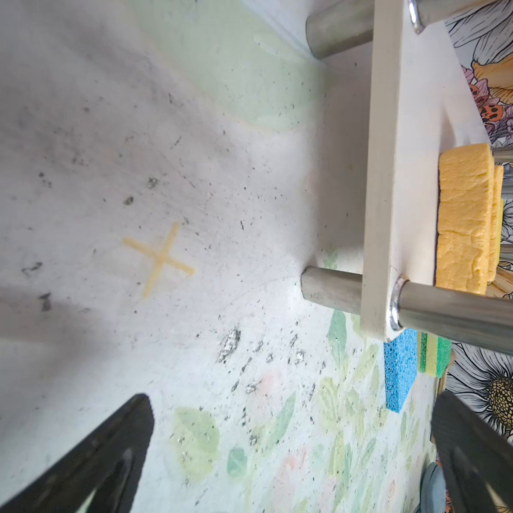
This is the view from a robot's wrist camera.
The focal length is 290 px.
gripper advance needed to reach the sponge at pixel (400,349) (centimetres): 20
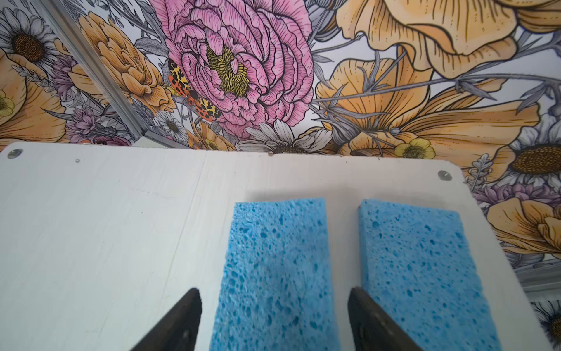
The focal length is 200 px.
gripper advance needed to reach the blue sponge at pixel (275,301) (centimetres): 2
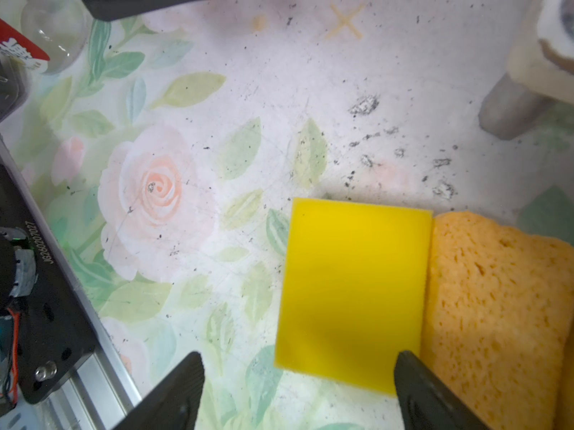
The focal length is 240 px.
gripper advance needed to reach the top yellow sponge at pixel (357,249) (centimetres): 4
